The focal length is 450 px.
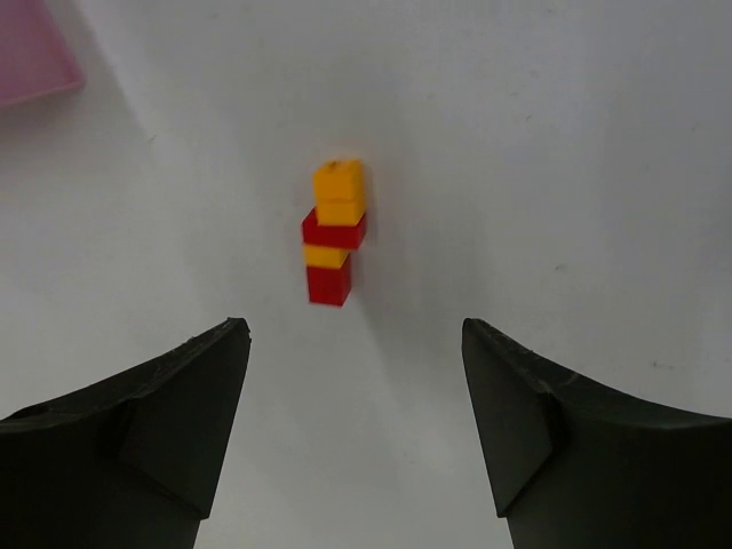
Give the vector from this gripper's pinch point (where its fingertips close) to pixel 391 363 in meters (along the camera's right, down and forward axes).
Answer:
(0.017, 0.027, 0.084)

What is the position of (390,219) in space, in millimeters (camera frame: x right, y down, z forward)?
(9, -26, 188)

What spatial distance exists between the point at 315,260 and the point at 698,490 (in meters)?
0.16

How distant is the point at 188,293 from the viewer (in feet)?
0.80

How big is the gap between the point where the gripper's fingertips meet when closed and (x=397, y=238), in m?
0.06

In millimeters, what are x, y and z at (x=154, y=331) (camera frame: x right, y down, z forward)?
(-128, 30, 266)

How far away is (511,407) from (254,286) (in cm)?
16.0

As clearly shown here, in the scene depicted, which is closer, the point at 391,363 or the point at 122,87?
the point at 122,87

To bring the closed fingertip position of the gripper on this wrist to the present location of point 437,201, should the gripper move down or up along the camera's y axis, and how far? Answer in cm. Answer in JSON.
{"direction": "up", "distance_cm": 4.8}

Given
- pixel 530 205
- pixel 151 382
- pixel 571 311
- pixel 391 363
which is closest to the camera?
pixel 151 382

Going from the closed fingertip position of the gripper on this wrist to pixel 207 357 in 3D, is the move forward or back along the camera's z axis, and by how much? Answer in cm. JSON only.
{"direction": "back", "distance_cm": 3.4}

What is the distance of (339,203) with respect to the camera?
0.17 meters

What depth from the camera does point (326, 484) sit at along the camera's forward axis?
1.030ft

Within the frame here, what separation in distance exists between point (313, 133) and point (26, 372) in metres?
0.31

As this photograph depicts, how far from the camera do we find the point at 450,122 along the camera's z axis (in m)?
0.16

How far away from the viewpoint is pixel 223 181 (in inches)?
7.80

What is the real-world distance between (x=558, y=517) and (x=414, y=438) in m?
0.19

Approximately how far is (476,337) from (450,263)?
0.07 metres

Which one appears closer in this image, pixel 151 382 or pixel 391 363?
pixel 151 382

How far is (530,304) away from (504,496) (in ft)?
0.35

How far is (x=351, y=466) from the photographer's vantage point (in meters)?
0.29

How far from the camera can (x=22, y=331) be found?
30.2cm

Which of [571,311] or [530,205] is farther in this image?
[571,311]

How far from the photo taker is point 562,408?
2.94 inches

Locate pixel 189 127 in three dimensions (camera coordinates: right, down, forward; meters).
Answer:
(-0.076, -0.065, 0.188)

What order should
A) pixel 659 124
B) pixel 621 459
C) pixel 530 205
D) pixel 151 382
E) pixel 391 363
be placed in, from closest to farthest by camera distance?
pixel 621 459 → pixel 151 382 → pixel 659 124 → pixel 530 205 → pixel 391 363

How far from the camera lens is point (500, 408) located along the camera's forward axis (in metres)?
0.11
